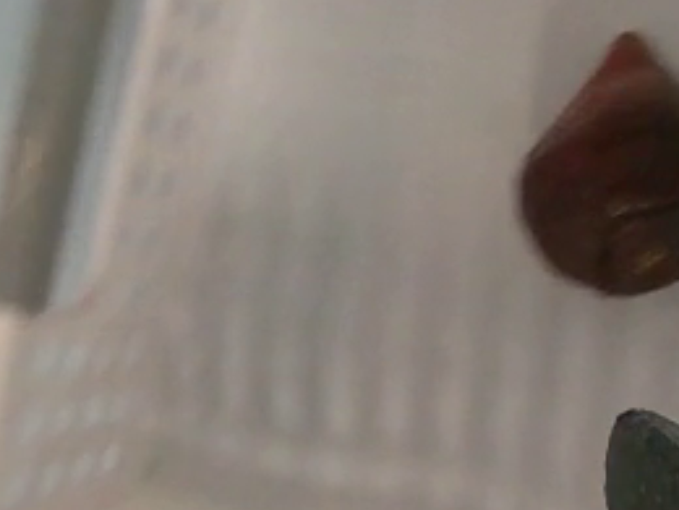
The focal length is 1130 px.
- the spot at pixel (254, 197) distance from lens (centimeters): 31
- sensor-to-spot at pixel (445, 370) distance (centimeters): 30
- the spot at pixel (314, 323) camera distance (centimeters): 30
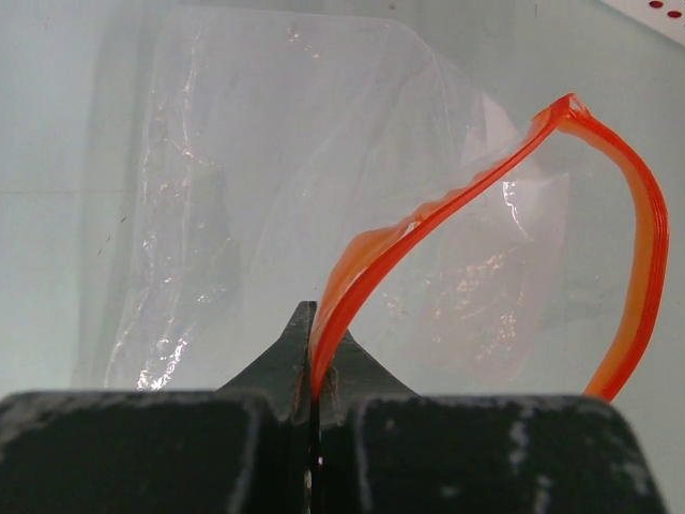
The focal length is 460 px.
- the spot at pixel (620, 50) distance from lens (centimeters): 34
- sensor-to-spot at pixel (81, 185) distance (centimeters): 29
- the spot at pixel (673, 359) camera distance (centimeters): 35
